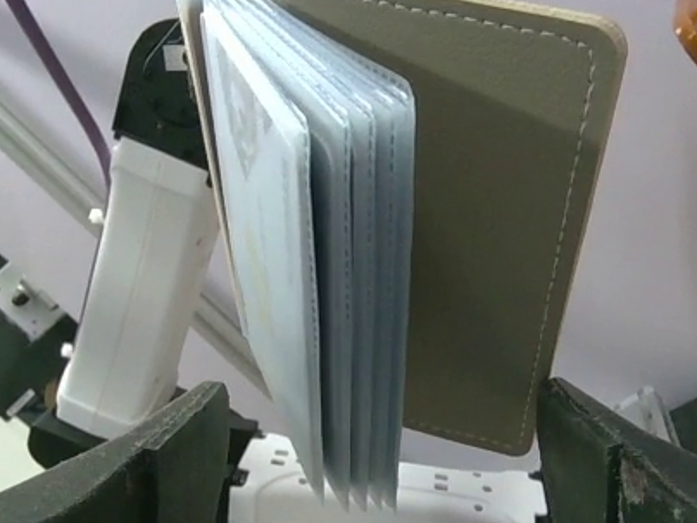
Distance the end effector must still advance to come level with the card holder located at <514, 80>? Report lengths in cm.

2.0 cm.

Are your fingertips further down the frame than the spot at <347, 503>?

No.

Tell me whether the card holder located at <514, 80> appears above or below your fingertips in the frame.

Above.

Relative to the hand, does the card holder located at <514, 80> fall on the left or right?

Right.

